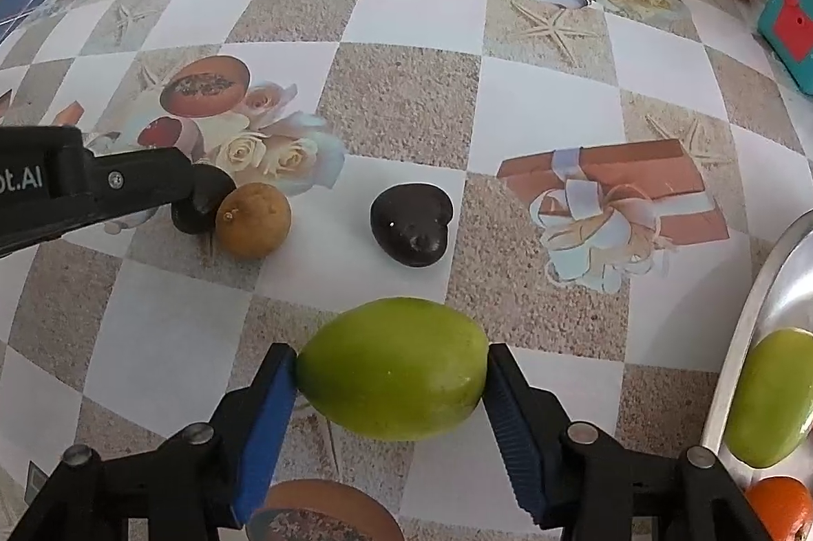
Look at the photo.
Prompt: To keep a tool well away from the small brown fruit at column 255, row 214, on which side of the green fruit at column 400, row 366 should it wait, left or right in the image?
A) right
B) left
Response: A

Prompt: Suppose a bug flipped the camera feed horizontally. Would the green fruit at column 400, row 366 then show up to the left or right of the small brown fruit at column 255, row 214?
A) left
B) right
Response: A

